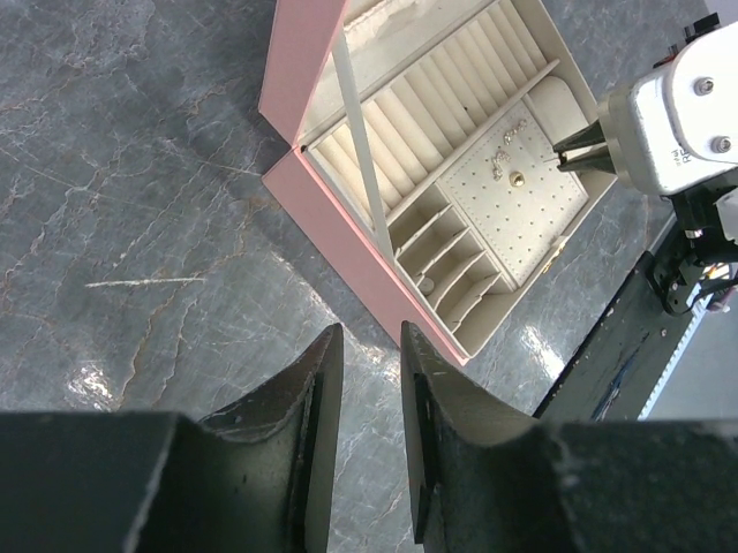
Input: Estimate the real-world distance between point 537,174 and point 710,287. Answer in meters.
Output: 0.400 meters
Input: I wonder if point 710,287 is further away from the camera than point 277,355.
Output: Yep
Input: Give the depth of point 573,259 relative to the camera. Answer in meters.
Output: 0.458 meters
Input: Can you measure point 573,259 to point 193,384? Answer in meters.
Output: 0.371 meters
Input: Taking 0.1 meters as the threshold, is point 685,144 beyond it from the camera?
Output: Yep
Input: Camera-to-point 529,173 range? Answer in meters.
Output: 0.328 meters
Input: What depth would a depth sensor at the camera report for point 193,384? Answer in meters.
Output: 0.291 meters
